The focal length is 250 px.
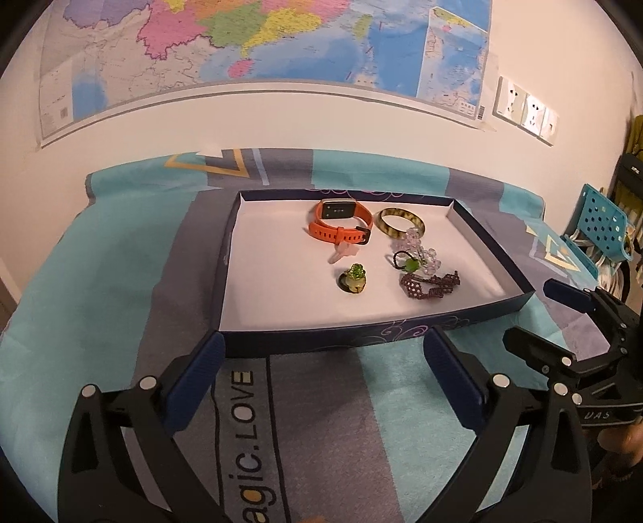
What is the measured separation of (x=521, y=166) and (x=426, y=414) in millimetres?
581

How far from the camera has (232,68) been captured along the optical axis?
261 mm

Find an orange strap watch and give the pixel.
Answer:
(340, 225)

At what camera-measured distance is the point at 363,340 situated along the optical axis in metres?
0.16

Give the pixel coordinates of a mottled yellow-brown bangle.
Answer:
(401,222)

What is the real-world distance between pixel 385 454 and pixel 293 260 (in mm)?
179

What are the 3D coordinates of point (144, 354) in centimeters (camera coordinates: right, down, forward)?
(-13.2, 7.0, 13.8)

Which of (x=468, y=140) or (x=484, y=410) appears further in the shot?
(x=468, y=140)

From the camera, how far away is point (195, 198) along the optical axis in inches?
11.78

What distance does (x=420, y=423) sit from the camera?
12.7 cm

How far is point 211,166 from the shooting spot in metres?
0.34

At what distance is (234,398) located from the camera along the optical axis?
5.09 inches

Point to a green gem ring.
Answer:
(354, 279)

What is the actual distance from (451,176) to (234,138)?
38.4 centimetres

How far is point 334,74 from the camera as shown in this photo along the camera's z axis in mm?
289

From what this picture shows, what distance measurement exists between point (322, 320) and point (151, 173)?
36.4 cm

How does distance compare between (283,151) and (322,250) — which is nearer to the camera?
(322,250)

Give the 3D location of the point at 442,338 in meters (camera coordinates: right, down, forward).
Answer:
(0.051, 0.034, 0.094)

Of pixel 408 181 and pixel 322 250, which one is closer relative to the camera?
pixel 322 250

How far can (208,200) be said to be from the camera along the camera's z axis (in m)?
0.29

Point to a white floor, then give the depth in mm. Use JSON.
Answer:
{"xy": [281, 258], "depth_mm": 230}
